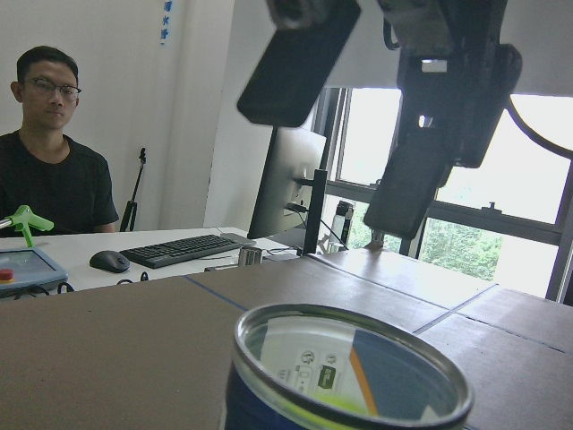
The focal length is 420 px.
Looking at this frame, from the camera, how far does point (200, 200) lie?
8.199ft

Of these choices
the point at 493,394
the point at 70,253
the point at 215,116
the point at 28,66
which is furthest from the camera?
the point at 215,116

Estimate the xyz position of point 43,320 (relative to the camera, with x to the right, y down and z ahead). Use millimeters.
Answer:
(-320, 135, 547)

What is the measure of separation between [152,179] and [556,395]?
2.47 metres

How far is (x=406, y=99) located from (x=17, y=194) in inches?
56.11

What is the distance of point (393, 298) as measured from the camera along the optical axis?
892mm

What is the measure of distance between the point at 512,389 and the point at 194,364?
1.433 feet

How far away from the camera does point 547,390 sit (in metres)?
0.59

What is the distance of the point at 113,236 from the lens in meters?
1.39

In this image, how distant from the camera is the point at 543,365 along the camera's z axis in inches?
26.70

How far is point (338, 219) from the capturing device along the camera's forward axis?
4.721ft

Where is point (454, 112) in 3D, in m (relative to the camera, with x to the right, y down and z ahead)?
(0.075, -0.047, 0.186)

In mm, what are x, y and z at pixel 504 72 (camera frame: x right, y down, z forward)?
(96, -64, 184)

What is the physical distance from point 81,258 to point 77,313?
0.60 metres

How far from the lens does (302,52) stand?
0.14m

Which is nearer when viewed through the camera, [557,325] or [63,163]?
[557,325]

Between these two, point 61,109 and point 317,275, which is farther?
point 61,109

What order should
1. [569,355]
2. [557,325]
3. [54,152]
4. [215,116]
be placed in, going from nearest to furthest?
[569,355] → [557,325] → [54,152] → [215,116]

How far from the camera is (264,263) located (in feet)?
3.25

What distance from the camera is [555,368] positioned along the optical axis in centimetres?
67.0

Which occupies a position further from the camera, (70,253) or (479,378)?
(70,253)

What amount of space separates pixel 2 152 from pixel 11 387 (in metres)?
1.15

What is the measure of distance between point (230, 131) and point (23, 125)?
50.75 inches
